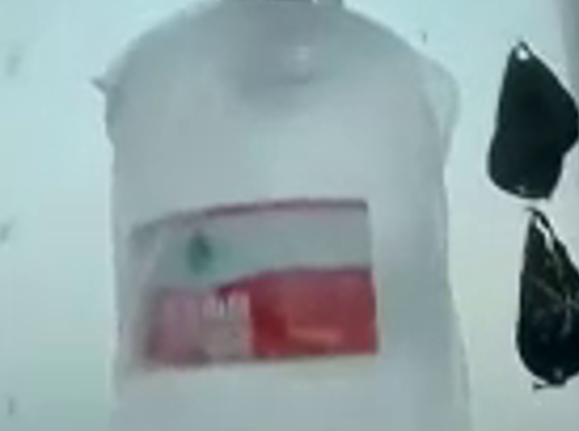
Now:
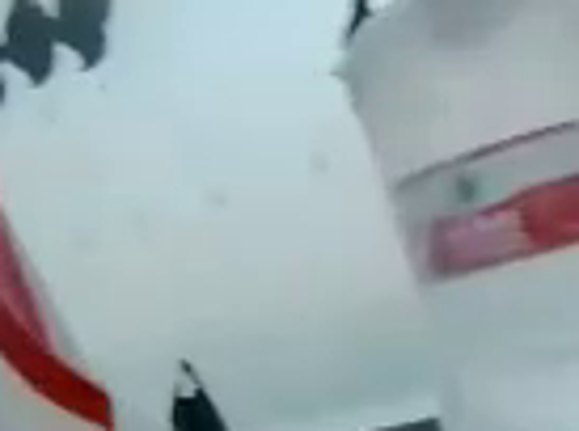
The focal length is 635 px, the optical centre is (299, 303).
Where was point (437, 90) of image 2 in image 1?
[205, 125]
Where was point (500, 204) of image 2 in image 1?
[241, 284]
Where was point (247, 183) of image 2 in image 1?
[41, 222]
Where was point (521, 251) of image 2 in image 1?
[259, 352]
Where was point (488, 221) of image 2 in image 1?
[222, 304]
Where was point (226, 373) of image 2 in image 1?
out of view
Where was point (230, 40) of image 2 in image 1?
[70, 64]
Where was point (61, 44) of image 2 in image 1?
out of view
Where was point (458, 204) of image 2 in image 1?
[188, 273]
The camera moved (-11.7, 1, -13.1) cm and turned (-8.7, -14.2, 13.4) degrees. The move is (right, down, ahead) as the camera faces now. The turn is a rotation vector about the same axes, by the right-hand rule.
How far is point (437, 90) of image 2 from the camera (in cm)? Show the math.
Same point in image 1: (205, 125)
Lens distortion: too large to triangulate
Estimated depth ≈ 53.3 cm
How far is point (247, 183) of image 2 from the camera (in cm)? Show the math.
Same point in image 1: (41, 222)
Lens distortion: too large to triangulate
Estimated depth ≈ 126.1 cm
